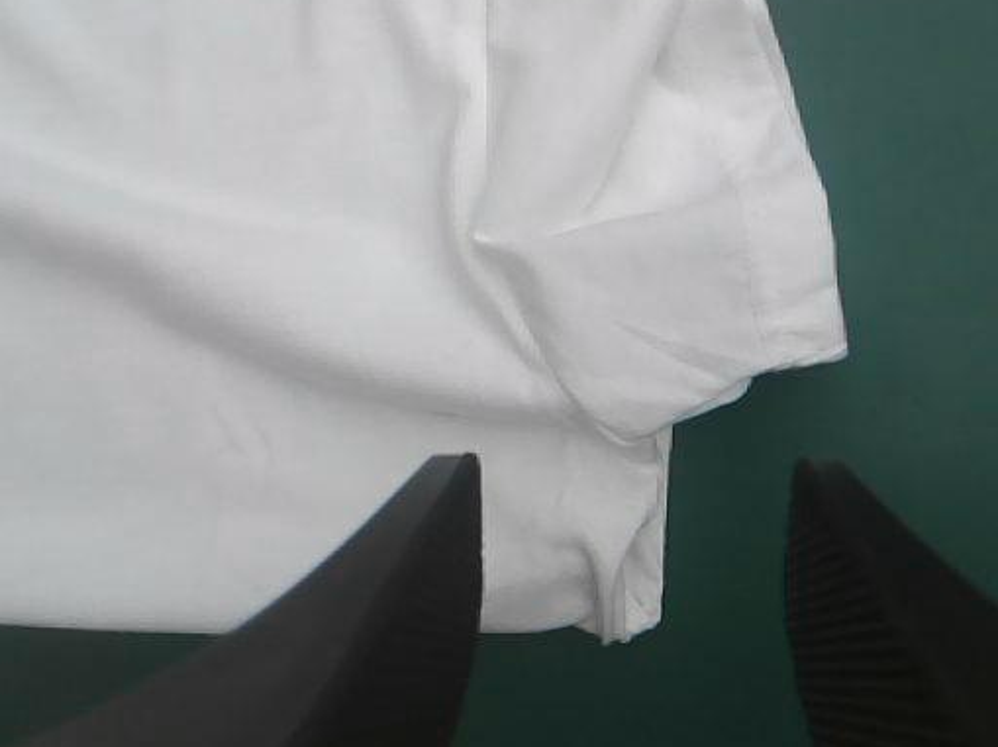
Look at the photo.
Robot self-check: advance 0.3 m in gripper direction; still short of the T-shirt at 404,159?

no

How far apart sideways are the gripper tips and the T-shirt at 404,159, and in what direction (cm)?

left by 6.4 cm

